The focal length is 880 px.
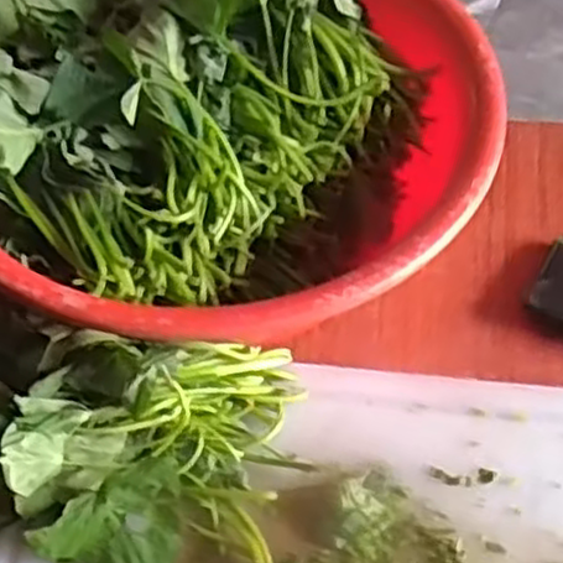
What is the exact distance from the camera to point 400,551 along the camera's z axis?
0.477 m

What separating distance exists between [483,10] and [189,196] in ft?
3.784

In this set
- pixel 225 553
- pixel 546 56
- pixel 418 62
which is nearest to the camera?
pixel 225 553

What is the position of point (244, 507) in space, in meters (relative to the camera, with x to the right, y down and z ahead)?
(-0.021, 0.128, 0.487)

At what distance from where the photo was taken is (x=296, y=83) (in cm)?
58.7

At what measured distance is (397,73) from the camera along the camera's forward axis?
0.616 metres

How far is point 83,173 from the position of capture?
1.680 ft

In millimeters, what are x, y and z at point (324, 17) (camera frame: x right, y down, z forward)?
(26, -165, 590)

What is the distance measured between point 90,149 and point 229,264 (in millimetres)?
108

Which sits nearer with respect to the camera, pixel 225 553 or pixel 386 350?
pixel 225 553

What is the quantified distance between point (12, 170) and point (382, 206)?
234mm

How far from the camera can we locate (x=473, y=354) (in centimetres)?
57.8

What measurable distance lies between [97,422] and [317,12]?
0.975ft

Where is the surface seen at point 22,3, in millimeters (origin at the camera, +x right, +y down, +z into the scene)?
(-170, -180, 590)

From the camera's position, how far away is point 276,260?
561mm

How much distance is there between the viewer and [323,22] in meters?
0.589

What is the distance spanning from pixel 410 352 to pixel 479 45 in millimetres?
193

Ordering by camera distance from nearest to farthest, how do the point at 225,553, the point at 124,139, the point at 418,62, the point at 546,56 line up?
1. the point at 225,553
2. the point at 124,139
3. the point at 418,62
4. the point at 546,56

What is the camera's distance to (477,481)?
50.0cm

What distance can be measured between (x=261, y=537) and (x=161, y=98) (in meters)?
0.259

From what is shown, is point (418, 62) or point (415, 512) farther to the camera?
point (418, 62)

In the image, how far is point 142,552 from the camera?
46.5cm

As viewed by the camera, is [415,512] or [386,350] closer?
[415,512]
